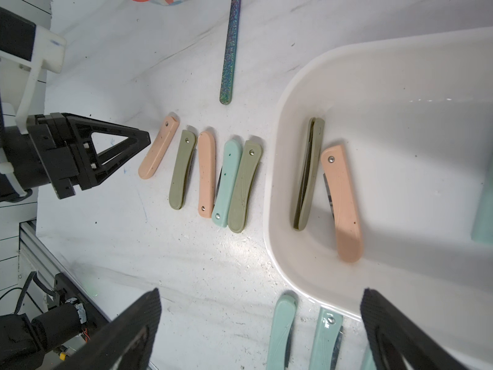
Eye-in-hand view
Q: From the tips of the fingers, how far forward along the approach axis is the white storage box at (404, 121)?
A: The white storage box at (404, 121): 4.6 in.
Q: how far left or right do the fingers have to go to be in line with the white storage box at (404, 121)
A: I'd say 4.8 in to the right.
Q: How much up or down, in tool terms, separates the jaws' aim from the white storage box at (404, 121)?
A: You need 2.1 in up.
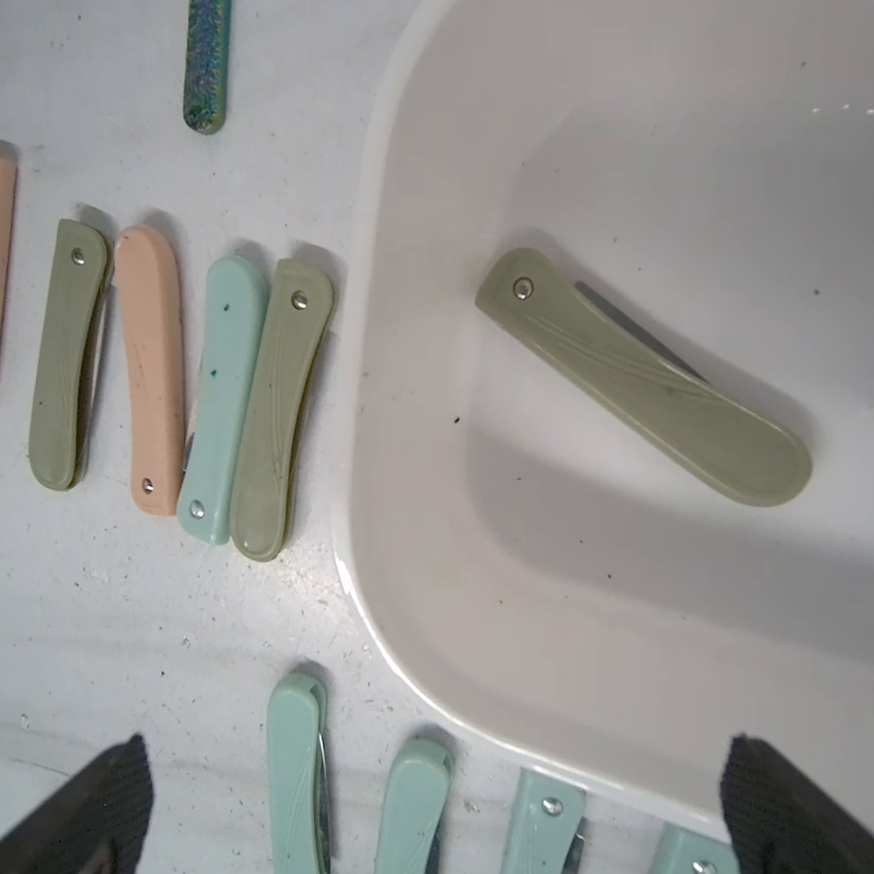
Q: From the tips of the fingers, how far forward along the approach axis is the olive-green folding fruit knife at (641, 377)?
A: The olive-green folding fruit knife at (641, 377): 3.8 in.
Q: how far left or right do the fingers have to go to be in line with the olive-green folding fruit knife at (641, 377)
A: I'd say 2.3 in to the right.
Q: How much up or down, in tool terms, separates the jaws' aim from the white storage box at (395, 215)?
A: You need 2.8 in up.
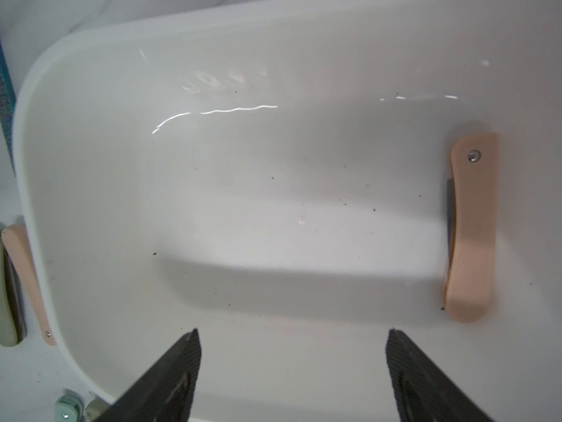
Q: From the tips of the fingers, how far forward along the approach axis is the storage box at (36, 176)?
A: The storage box at (36, 176): 1.7 in.
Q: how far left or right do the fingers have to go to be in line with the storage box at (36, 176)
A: I'd say 4.8 in to the left.
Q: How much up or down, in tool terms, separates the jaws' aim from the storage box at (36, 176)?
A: You need 2.0 in up.
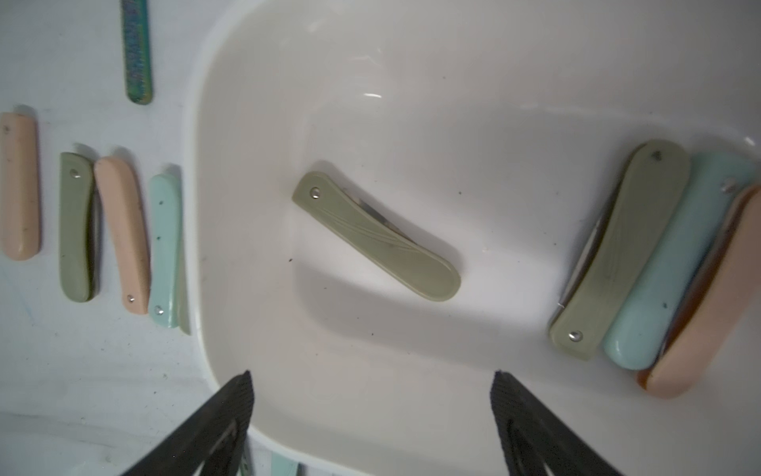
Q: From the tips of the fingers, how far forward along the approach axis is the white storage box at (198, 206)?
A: The white storage box at (198, 206): 1.3 in.
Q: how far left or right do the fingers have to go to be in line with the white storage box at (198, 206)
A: I'd say 2.6 in to the left.
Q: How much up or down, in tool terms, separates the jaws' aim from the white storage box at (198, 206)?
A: You need 2.1 in up.
